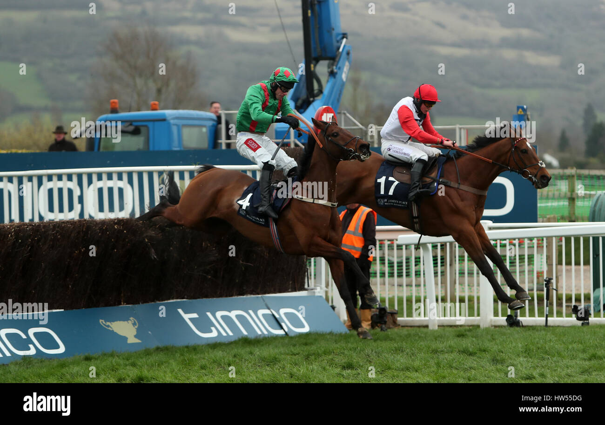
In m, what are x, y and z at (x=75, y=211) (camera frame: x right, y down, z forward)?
(-2.45, -0.01, 15.27)

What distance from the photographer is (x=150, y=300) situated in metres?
13.8

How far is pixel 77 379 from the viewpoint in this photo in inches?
400

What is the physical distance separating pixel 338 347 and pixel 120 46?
59007 mm

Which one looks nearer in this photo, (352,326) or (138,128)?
(352,326)

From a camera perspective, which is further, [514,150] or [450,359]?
[514,150]

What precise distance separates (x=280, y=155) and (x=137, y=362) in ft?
10.5

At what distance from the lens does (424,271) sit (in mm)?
19266

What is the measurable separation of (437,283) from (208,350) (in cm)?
767

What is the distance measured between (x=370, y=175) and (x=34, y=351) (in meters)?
4.40

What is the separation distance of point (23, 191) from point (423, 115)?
429 cm

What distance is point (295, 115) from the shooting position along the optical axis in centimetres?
1309

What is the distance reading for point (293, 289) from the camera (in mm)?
16203

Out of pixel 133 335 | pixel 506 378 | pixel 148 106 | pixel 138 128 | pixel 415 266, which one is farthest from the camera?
pixel 148 106

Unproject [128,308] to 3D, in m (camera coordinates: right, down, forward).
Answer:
(-1.62, 0.89, 13.23)

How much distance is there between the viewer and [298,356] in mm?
11445

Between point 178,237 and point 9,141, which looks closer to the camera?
point 178,237

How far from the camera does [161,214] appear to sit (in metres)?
14.3

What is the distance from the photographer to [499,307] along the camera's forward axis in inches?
621

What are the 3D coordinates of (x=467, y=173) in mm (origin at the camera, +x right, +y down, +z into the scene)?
(1636, -385, 14062)

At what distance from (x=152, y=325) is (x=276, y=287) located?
2.76m

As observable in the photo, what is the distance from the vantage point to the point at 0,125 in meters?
78.9

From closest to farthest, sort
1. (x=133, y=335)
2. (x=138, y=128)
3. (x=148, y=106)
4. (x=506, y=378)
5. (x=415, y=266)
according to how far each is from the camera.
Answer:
(x=506, y=378) → (x=133, y=335) → (x=415, y=266) → (x=138, y=128) → (x=148, y=106)
